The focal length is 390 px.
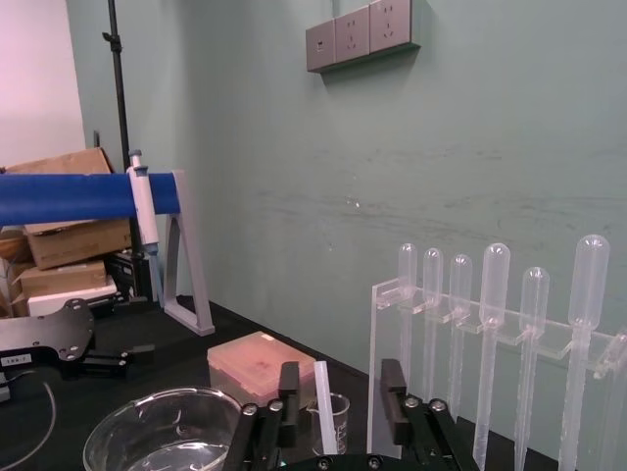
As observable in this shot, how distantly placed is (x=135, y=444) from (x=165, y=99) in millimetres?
1406

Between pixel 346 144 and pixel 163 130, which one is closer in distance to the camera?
pixel 346 144

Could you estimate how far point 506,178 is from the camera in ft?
2.01

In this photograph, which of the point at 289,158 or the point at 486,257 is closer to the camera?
the point at 486,257

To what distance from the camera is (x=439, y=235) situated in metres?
0.71

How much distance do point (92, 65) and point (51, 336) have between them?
2094 mm

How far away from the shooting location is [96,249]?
1.68 meters

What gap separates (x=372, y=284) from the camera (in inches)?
33.28

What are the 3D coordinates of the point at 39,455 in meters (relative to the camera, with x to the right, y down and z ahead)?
(-0.275, 0.212, 0.379)

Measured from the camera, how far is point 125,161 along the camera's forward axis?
1042 millimetres

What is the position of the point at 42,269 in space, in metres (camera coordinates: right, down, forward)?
(-1.123, 0.113, 1.562)

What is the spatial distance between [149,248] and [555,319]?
2.077ft

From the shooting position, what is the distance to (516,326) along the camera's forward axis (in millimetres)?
233

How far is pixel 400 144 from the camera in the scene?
2.437ft

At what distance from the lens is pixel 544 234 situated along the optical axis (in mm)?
585

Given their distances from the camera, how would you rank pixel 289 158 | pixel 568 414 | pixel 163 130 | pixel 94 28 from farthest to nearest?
pixel 94 28, pixel 163 130, pixel 289 158, pixel 568 414

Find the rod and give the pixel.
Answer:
[324,408]

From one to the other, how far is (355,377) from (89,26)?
220.8cm
